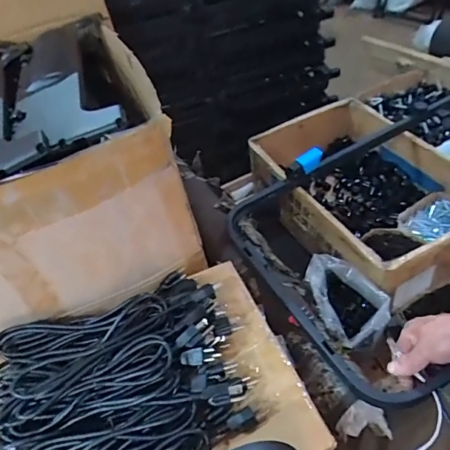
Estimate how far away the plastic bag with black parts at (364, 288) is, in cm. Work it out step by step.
Endpoints: (305, 270), (381, 334)
Physical span ≈ 19.0 cm
Span in pixels = sqrt((381 - 305)^2 + (334 - 270)^2) = 99 px
Focal length ≈ 440 px
Distance from the camera = focal length * physical span / span in pixels = 440 * 19.0 / 99 = 84.4 cm
